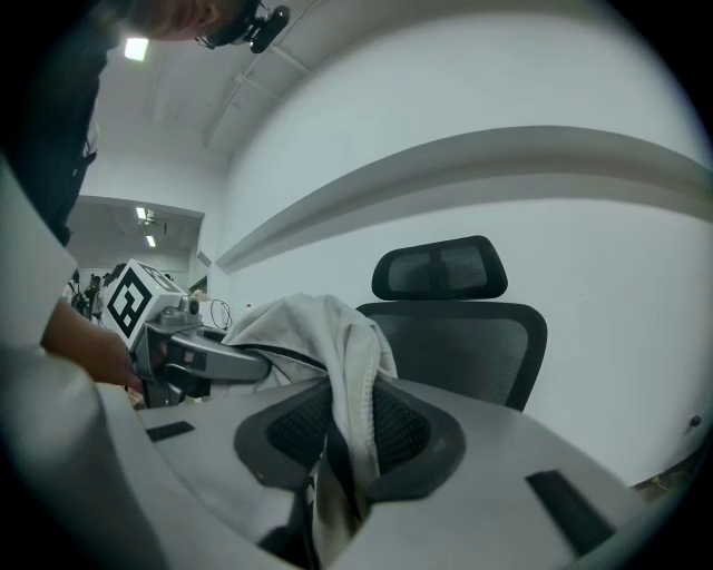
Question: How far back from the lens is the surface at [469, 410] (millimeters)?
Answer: about 56 millimeters

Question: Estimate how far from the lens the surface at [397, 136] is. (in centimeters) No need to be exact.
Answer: about 43 centimeters

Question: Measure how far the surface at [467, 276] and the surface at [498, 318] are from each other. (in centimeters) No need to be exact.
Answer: about 12 centimeters

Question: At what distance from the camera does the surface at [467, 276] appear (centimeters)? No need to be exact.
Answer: about 37 centimeters

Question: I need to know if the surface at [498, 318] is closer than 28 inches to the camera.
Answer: yes

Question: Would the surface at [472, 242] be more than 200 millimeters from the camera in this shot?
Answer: yes

